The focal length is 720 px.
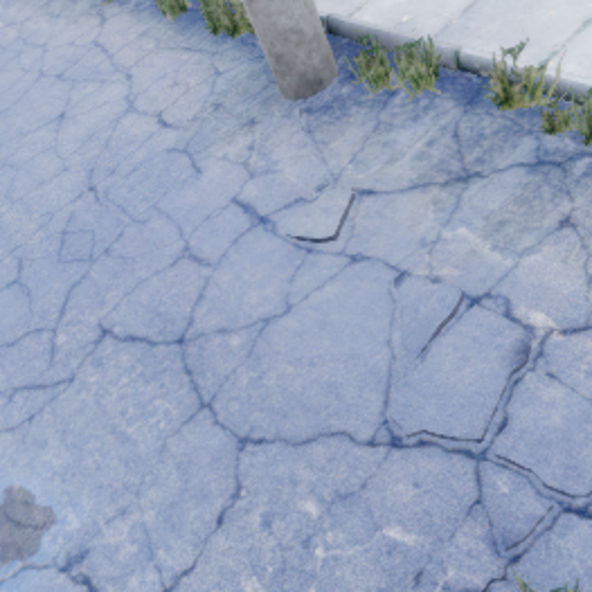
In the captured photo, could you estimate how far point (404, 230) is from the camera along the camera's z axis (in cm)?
472

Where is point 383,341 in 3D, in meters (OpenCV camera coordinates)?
(0.48, 0.27, 4.21)

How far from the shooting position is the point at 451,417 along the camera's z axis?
3712 millimetres

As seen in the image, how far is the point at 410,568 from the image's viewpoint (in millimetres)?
3312

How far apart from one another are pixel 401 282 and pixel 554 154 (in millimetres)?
1249

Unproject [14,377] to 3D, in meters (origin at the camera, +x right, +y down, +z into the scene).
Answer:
(-2.10, 0.61, 5.10)

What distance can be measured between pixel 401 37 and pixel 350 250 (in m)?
2.06

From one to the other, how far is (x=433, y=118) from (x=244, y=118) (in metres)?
1.67

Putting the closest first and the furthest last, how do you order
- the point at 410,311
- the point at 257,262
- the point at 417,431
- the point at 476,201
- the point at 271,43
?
the point at 417,431
the point at 410,311
the point at 476,201
the point at 257,262
the point at 271,43

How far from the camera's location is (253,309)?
15.5 feet

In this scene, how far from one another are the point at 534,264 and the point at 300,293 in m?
1.37

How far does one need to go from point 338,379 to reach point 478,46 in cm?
297

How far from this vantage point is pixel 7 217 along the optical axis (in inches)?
260

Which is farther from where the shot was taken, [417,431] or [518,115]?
[518,115]

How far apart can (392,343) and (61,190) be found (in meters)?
3.82

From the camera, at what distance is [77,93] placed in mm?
7705

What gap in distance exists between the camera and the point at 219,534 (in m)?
3.73

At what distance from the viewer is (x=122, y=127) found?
6882mm

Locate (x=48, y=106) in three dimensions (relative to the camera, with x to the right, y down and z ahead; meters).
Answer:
(-2.73, -2.05, 7.77)

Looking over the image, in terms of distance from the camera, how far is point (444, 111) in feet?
17.5

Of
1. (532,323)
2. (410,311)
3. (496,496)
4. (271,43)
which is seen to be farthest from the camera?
(271,43)

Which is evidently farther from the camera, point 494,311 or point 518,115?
point 518,115

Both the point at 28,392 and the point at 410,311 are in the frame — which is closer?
the point at 410,311
